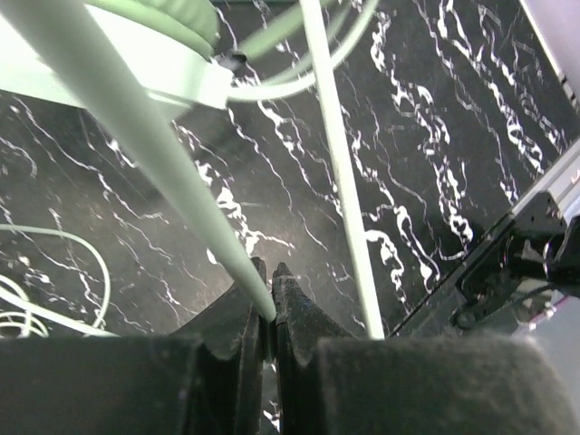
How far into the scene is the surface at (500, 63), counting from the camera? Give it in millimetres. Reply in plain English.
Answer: The surface at (500, 63) is at a depth of 528 millimetres.
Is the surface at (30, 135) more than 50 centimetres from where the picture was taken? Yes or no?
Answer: no
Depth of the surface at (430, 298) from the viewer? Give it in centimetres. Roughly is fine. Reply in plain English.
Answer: The surface at (430, 298) appears at a camera distance of 48 centimetres.
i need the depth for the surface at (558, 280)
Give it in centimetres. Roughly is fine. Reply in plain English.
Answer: Along the camera's viewing axis, the surface at (558, 280) is 44 centimetres out.
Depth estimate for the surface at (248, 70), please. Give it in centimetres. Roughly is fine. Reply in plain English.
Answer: The camera sees the surface at (248, 70) at a depth of 40 centimetres.
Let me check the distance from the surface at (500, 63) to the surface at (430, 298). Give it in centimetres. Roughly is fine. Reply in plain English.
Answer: distance from the surface at (500, 63) to the surface at (430, 298) is roughly 32 centimetres
